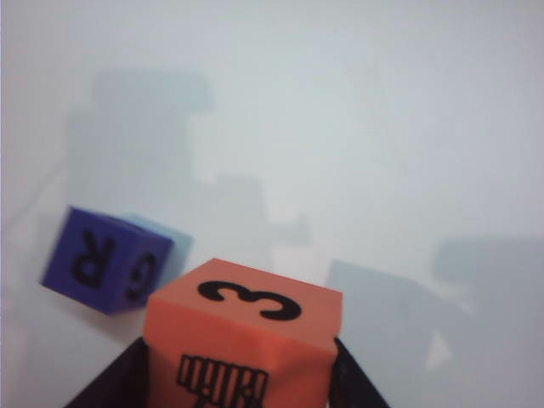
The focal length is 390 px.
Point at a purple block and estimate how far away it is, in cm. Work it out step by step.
Position in the image: (110, 259)
Edge pixels: (57, 241), (158, 284)
Span in the image = sqrt((158 - 57)^2 + (284 - 241)^2) = 110 px
Actual span ≈ 7.0 cm
Distance = focal length * actual span / span in the image = 390 * 7.0 / 110 = 24.8 cm
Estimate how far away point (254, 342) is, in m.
0.09
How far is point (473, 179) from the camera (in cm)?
25.3
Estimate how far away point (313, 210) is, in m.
0.27
